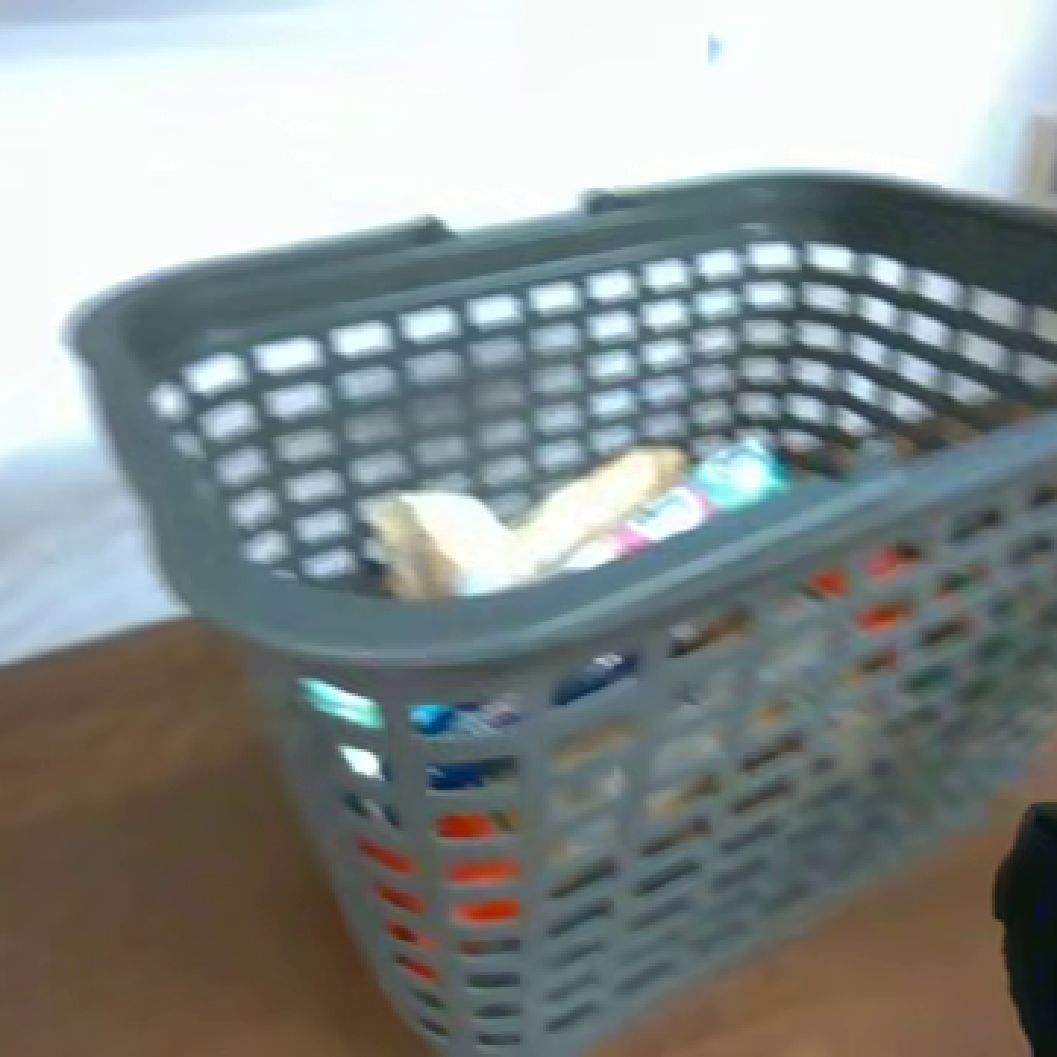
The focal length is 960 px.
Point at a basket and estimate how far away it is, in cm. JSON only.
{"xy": [758, 700], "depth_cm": 28.7}
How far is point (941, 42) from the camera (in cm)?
72.1
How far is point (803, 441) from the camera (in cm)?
60.4
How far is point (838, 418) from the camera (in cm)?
58.7
